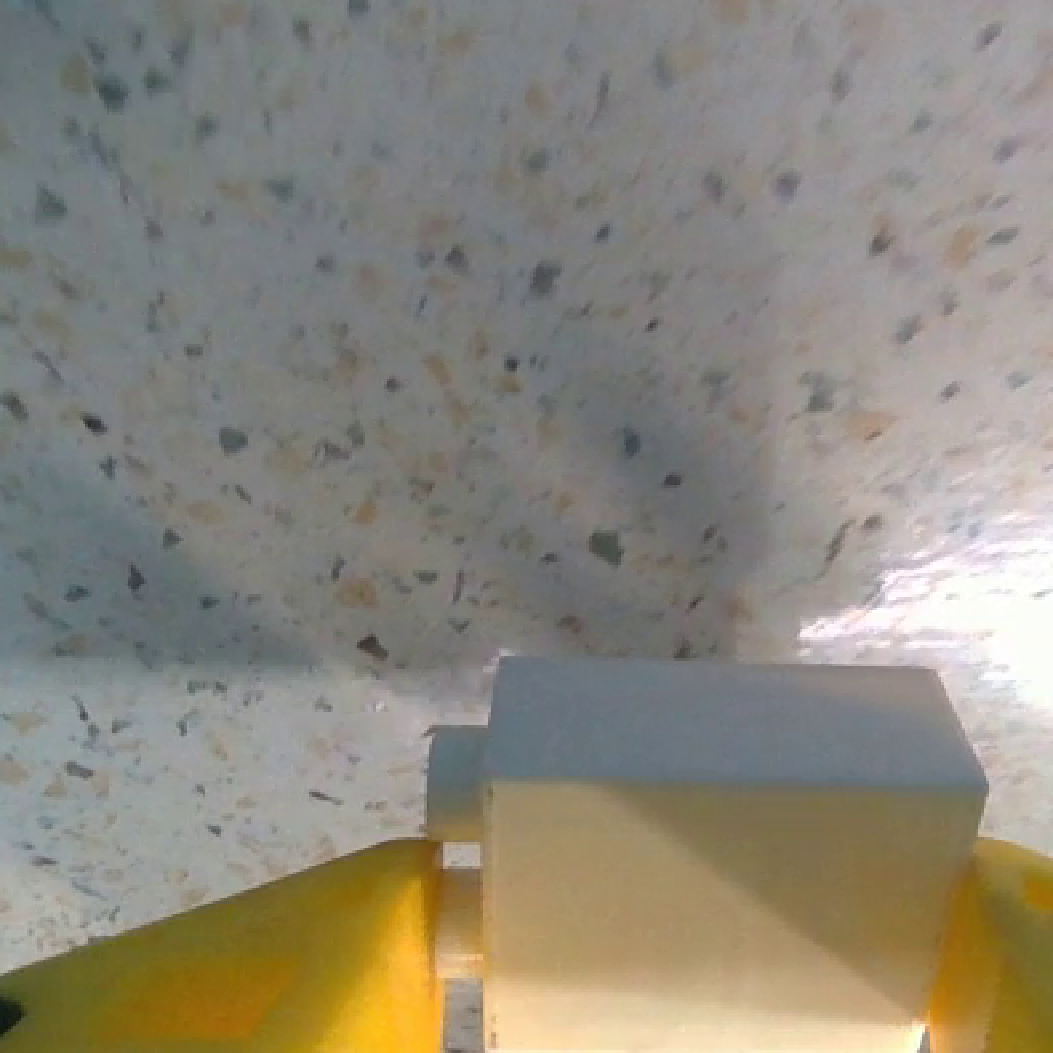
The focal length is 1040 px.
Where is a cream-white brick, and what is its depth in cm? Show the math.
Position in the image: (729, 854)
Edge pixels: (479, 856), (965, 866)
Size in the image = √((965 - 479)² + (866 - 856)²) = 486 px
Real size ≈ 3.8 cm
Depth = focal length × real size / size in the image = 1040 × 3.8 / 486 = 8.1 cm
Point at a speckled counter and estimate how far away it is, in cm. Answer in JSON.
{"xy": [622, 281], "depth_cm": 9.9}
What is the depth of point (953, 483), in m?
0.11
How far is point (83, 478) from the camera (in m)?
0.10
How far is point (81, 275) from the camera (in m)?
0.09
